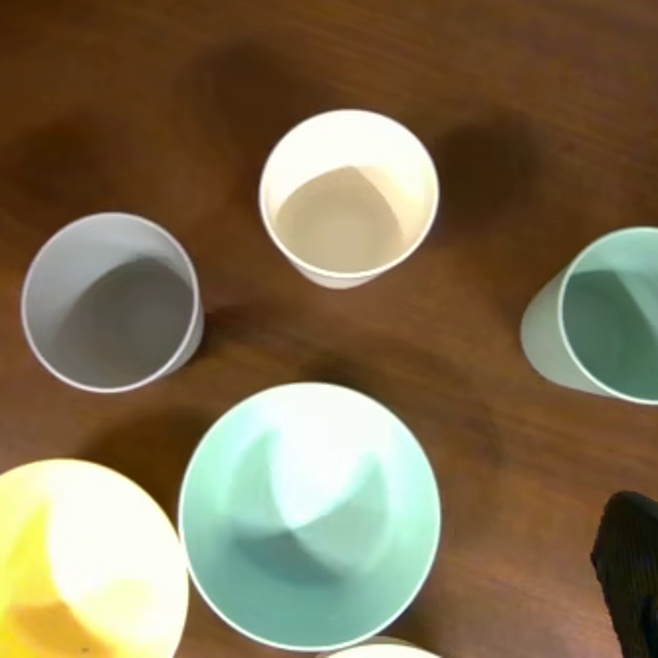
hmm, the yellow bowl @ x=86, y=597... left of my hand or right?
left
For alignment with the green cup @ x=633, y=329, is a rightward move of the end effector required? Write 1 for yes and 0 for no.
1
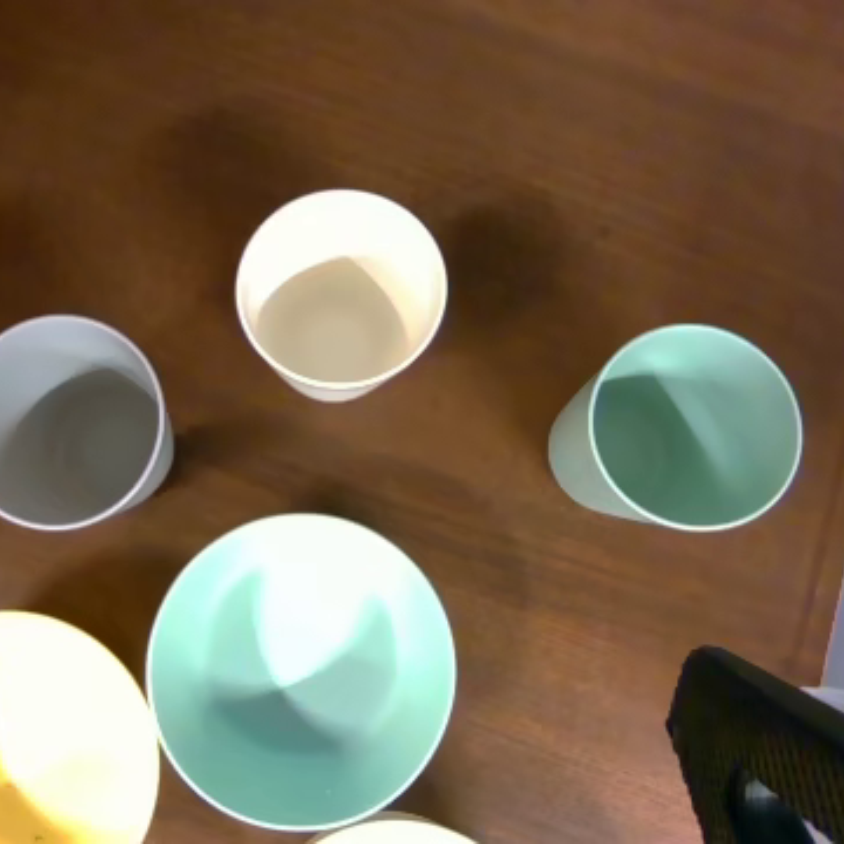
hmm, the yellow bowl @ x=52, y=777... left of my hand or right?
left
For alignment with the green cup @ x=674, y=448, is a rightward move of the end effector required? Write 1 for yes and 0 for no.
1
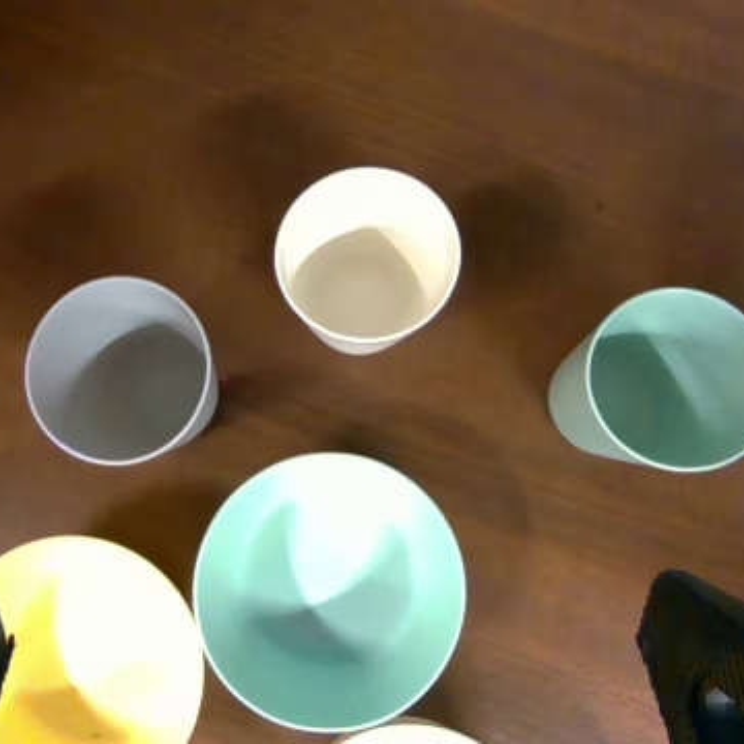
hmm, the yellow bowl @ x=106, y=672... left of my hand or right?
left
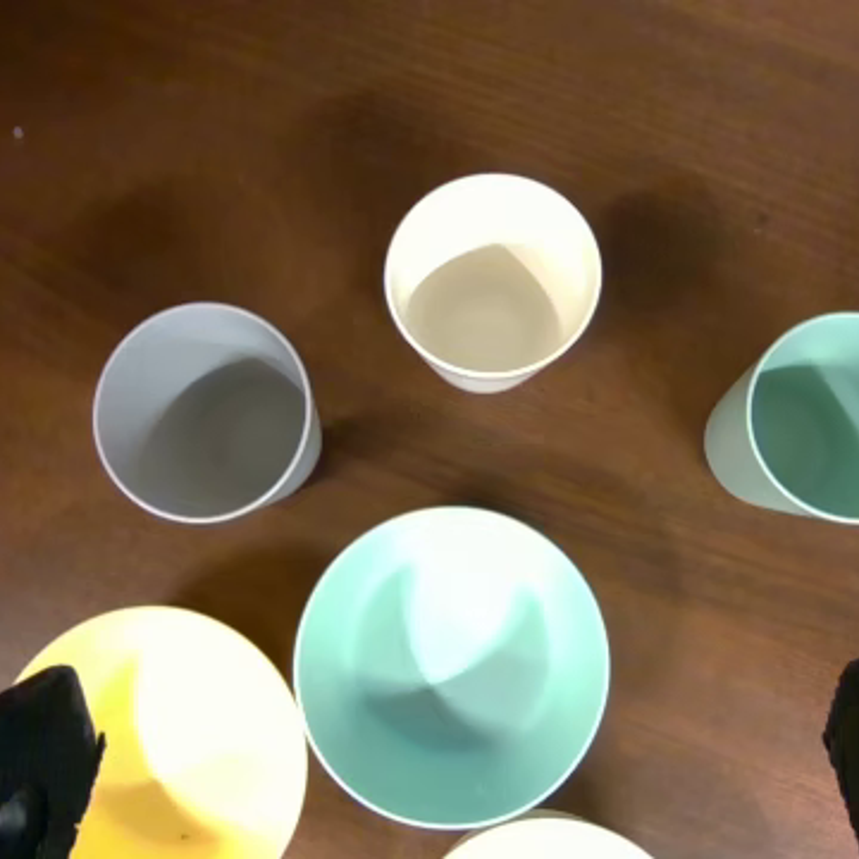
hmm, the yellow bowl @ x=189, y=695... left of my hand or right?
left
